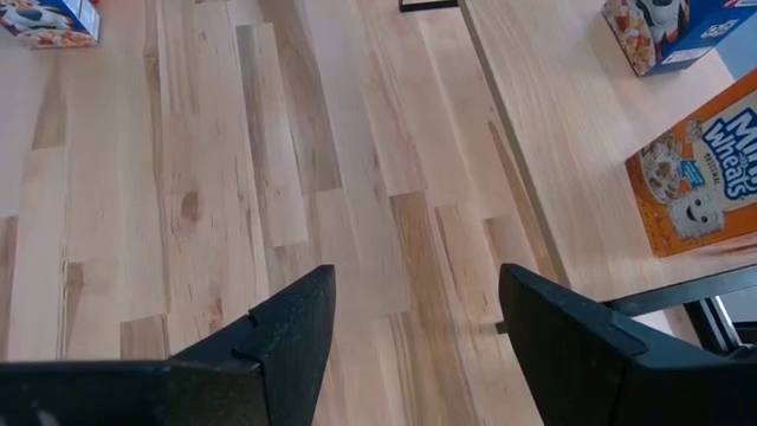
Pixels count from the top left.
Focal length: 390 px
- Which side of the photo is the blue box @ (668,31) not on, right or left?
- Left
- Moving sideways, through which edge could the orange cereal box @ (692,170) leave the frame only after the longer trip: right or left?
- Left
